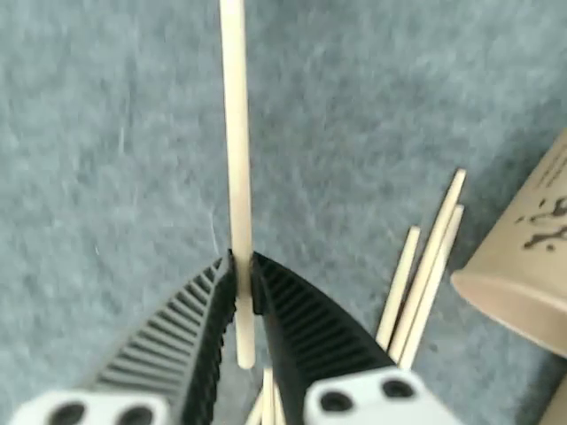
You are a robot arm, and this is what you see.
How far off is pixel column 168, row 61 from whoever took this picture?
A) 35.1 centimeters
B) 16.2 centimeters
B

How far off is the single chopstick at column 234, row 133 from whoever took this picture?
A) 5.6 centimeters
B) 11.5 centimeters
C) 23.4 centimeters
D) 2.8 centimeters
B

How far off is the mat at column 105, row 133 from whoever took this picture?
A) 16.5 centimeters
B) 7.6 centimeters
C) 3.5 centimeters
A

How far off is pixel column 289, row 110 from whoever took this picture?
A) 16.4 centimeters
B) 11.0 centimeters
A

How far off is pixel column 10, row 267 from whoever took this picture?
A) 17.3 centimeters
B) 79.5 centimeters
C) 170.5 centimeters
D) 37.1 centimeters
A

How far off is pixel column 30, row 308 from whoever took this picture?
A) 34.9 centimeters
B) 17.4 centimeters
B

